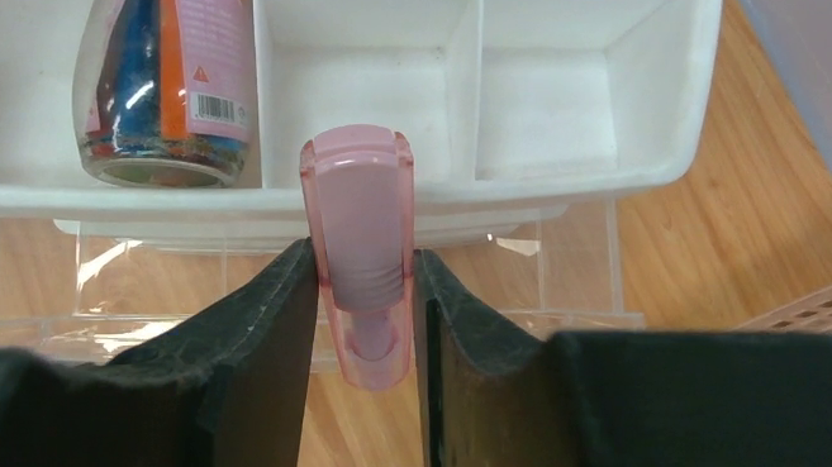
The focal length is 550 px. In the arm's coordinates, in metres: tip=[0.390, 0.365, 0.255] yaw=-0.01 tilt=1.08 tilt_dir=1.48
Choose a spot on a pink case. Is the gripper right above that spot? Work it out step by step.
Pink case: pixel (356, 156)
Going straight down, the gripper lands at: (364, 256)
Offset right in the image ≈ -0.004 m
Offset up in the image ≈ 0.020 m
Image right, in the arm's axes = (cos(yaw), sin(yaw)) = (cos(-0.01), sin(-0.01)) = (1.000, -0.010)
Image up, in the arm's axes = (-sin(yaw), cos(yaw)) = (0.010, 1.000)
Move = offset right × image right + offset up × image up = -0.004 × (1.000, -0.010) + 0.020 × (0.010, 1.000) = (-0.004, 0.020) m
Target = tip + move = (0.390, 0.365) + (-0.004, 0.020) = (0.386, 0.385) m
Distance to move = √((-0.004)² + 0.020²) = 0.02040 m
Lined up (within 0.02 m)? 0.02040 ≥ 0.02, so no
